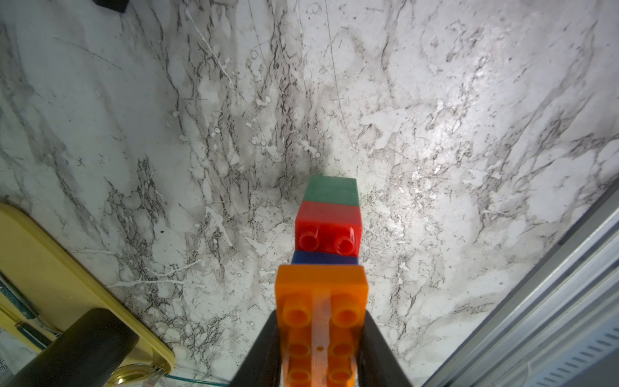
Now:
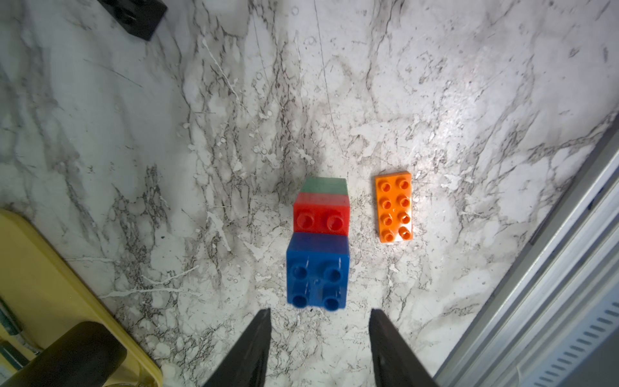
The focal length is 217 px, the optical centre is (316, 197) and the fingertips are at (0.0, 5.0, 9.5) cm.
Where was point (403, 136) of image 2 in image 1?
[423, 125]
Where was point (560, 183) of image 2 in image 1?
[605, 180]
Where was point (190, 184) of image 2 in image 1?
[185, 178]
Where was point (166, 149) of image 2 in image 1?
[156, 140]
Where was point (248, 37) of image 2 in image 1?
[239, 6]
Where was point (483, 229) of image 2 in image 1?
[506, 228]
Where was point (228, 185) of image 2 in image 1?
[226, 180]
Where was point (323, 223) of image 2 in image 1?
[329, 244]
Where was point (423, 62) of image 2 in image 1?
[453, 33]
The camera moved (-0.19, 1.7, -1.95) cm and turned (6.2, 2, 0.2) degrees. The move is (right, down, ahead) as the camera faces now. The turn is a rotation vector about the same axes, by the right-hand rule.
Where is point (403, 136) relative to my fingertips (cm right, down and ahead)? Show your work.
Same point in image 1: (423, 125)
Lens distortion: small
Without the rotation = (423, 125) rotated by (-6.2, -2, -0.2) degrees = (411, 151)
Disparity in y = 151 − 136 = 15 px
Pixels from centre = 151 − 197 = -46 px
Depth = (focal length × move down − pixels from centre × move ahead) ÷ disparity = (217 × 1.7 − (-46) × (-1.95)) ÷ 15 = (368.9 − 89.7) ÷ 15 = 279.2 ÷ 15 = 18.6 cm
Right of the camera ≈ 7.5 cm
Down from the camera ≈ -4.9 cm
Offset = (right, down, depth) − fingertips = (7.5, -4.9, 18.6) − (0.0, 5.0, 9.5) = (7.5, -9.9, 9.1) cm
Would the fingertips close on that exact spot? no
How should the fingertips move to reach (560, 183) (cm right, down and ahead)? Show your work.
Same point in image 1: (605, 180)
Lens distortion: small
Without the rotation = (605, 180) rotated by (-6.2, -2, -0.2) degrees = (584, 203)
Disparity in x = 584 − 560 = 24 px
Pixels from centre = 584 − 316 = 268 px
Depth = (focal length × move right − pixels from centre × move ahead) ÷ disparity = (217 × (-0.19) − 268 × (-1.95)) ÷ 24 = (-41.23 − (-522.6)) ÷ 24 = 481.37 ÷ 24 = 20.1 cm
Right of the camera = (x − centre x) × depth ÷ focal length = (560 − 316) × 20.1 ÷ 217 = 22.6 cm
Down from the camera = (y − centre y) × depth ÷ focal length = (183 − 197) × 20.1 ÷ 217 = -1.3 cm
Offset = (right, down, depth) − fingertips = (22.6, -1.3, 20.1) − (0.0, 5.0, 9.5) = (22.6, -6.3, 10.6) cm
Would the fingertips close on that exact spot? no
